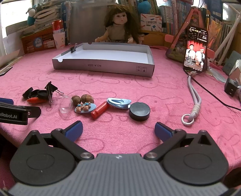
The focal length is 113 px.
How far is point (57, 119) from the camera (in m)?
0.162
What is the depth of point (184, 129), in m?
0.152
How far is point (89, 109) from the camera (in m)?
0.171
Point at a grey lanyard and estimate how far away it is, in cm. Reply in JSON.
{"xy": [195, 109], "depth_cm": 16.9}
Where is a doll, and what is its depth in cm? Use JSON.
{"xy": [119, 26], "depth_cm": 46.1}
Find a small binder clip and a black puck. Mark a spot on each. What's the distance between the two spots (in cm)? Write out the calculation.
Small binder clip: pixel (73, 48), depth ≈ 40.0 cm
Black puck: pixel (139, 111), depth ≈ 17.0 cm
Offset in the image plane ≈ 30.6 cm
Depth offset = 40.0 - 17.0 = 23.0 cm
Straight-line distance = √(offset in the image plane² + depth offset²) = √(30.6² + 23.0²) = 38.3 cm
